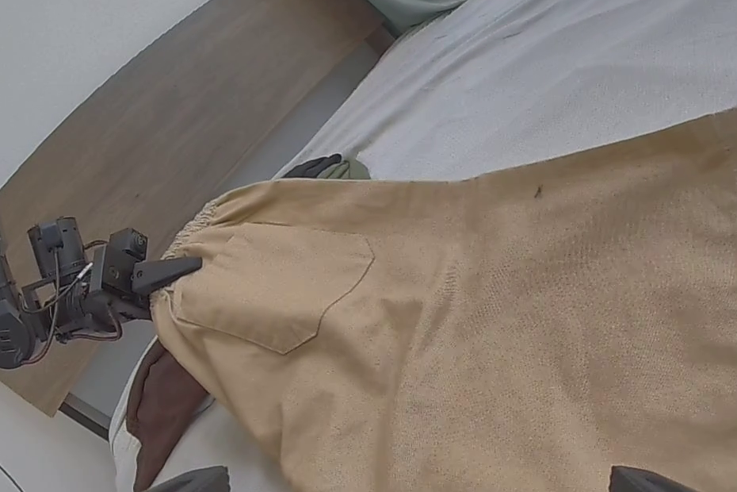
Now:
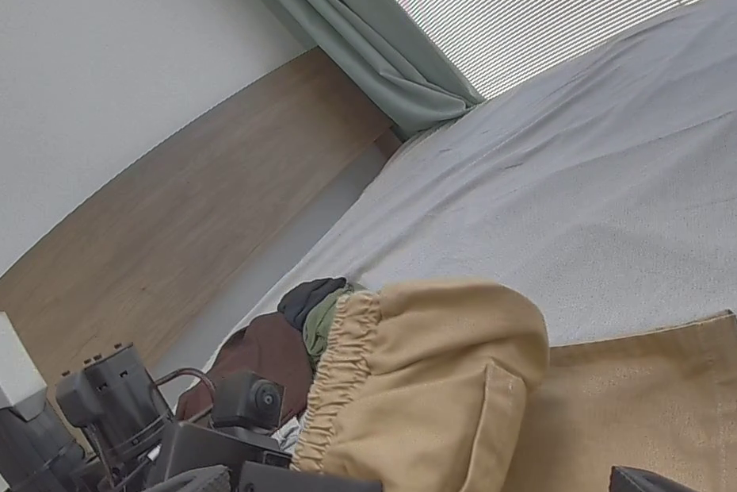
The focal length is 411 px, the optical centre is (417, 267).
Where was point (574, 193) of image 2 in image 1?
[576, 46]
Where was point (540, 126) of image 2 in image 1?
[539, 1]
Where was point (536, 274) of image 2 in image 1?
[538, 115]
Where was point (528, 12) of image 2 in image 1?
out of view
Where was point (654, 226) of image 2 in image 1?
[660, 59]
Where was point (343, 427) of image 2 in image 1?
moved
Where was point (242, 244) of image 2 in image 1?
[234, 145]
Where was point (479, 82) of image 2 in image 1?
out of view
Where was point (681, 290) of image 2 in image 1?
[690, 105]
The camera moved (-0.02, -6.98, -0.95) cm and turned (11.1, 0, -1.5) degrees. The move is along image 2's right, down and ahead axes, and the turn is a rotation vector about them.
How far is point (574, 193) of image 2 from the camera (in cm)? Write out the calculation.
Same point in image 1: (576, 46)
Lens distortion: too large to triangulate
Depth by eye ≈ 44.1 cm
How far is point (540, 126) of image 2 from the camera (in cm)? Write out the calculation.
Same point in image 1: (539, 1)
Lens distortion: too large to triangulate
Depth by eye ≈ 69.6 cm
